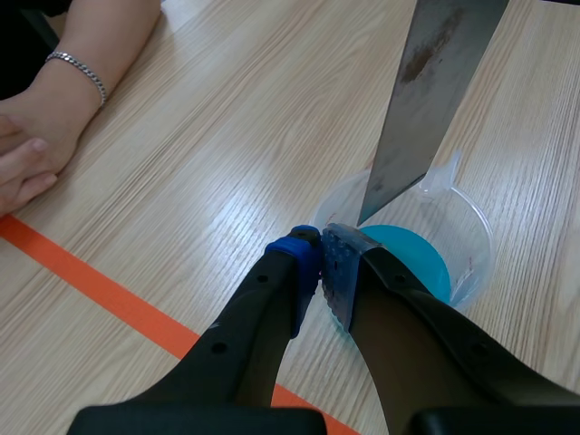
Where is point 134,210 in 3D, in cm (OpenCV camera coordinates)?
(-14.2, -1.3, 32.0)

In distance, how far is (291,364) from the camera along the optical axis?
0.776ft

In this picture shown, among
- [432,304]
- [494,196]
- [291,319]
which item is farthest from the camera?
[494,196]

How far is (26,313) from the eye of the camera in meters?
0.277

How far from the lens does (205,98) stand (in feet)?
1.290

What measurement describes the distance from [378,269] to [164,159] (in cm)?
31.2

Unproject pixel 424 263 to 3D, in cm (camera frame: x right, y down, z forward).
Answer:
(8.9, 2.6, 24.0)

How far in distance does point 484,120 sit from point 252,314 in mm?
345

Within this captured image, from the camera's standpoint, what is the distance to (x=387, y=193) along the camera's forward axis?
0.231m

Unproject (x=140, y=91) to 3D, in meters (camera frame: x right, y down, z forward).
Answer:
(-0.178, -0.155, 0.413)

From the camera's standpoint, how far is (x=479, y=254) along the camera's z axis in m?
0.186

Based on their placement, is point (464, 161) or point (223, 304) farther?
point (464, 161)

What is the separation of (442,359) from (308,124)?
317 millimetres

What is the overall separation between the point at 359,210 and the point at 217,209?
135 mm

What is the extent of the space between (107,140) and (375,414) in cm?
35.6

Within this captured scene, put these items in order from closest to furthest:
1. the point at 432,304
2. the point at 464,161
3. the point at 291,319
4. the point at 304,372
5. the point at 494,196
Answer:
1. the point at 432,304
2. the point at 291,319
3. the point at 304,372
4. the point at 494,196
5. the point at 464,161

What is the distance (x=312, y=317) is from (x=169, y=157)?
0.701 ft

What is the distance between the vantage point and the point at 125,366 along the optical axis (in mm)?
247

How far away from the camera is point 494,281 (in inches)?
9.98

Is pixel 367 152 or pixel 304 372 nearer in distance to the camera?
pixel 304 372

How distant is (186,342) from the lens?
25.2cm

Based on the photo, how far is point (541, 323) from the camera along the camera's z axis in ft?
0.773

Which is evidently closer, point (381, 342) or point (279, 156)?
point (381, 342)
